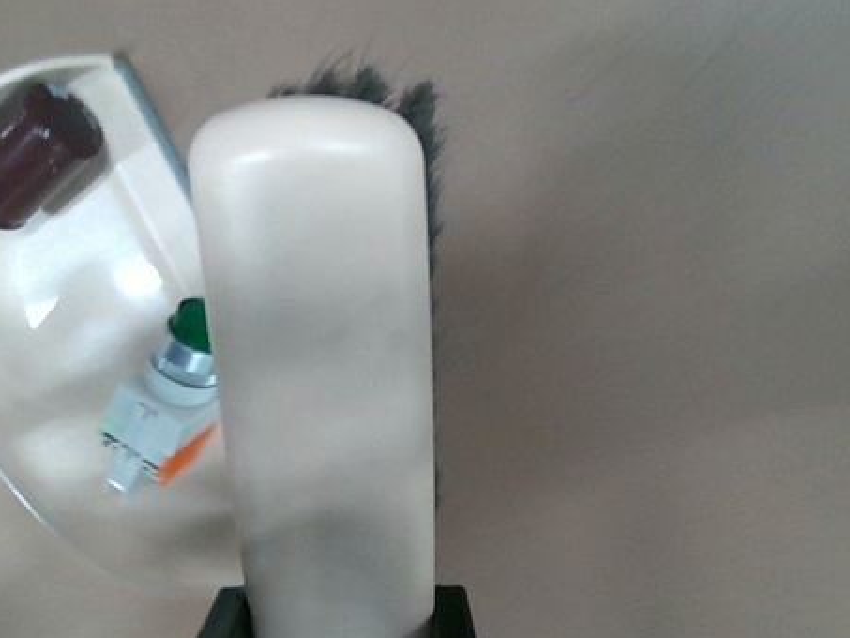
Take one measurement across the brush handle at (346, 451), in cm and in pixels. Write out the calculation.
True size ≈ 3.8 cm
Edges: (229, 457), (431, 447)
Size in the image = √((431 − 229)² + (457 − 447)²) = 202 px
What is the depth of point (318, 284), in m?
0.125
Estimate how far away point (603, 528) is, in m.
0.273
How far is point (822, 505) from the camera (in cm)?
25.1
